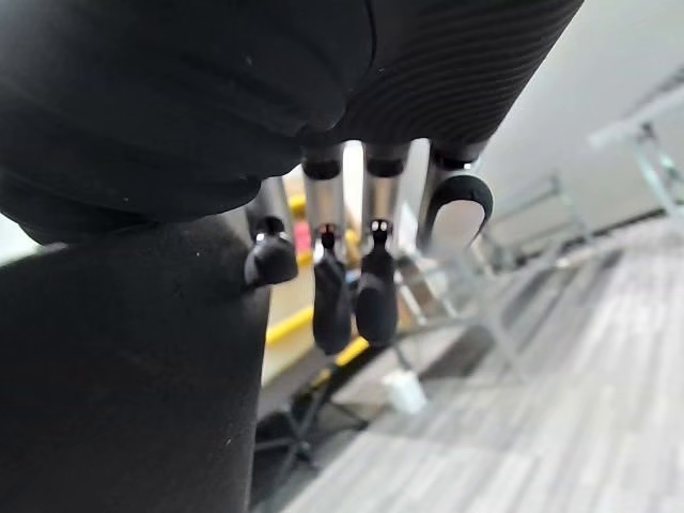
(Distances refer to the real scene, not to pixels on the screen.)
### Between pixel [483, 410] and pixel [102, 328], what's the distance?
1.317 meters

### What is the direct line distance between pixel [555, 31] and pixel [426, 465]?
1.213 meters

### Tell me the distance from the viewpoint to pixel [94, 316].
0.077 meters

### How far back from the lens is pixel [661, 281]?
1.309 meters

